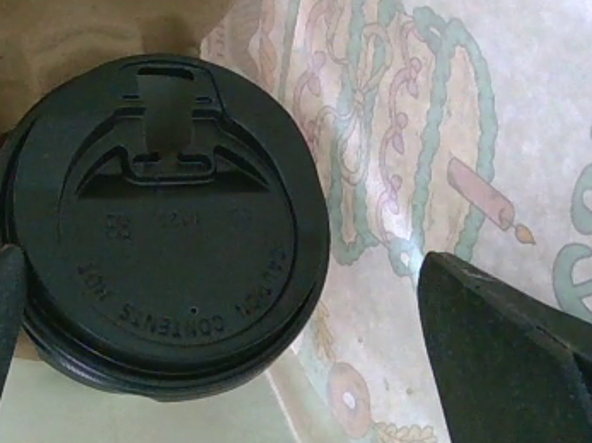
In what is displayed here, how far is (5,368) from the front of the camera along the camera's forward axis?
13.3cm

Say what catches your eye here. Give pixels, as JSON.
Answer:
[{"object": "round black lid", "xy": [154, 222]}]

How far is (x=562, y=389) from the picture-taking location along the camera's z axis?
0.09 meters

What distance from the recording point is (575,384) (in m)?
0.09

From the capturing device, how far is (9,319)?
134 mm
